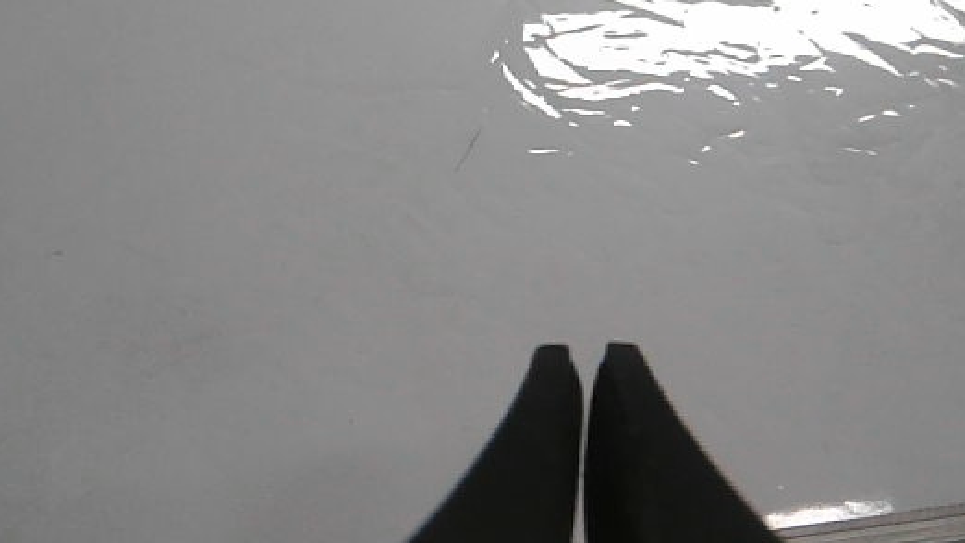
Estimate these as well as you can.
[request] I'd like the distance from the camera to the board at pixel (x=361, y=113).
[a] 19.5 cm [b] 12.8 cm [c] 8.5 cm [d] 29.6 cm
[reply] [d]
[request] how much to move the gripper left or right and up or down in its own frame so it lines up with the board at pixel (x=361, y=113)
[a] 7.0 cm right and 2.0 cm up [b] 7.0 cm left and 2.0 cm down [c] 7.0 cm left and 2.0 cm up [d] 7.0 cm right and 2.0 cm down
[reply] [b]
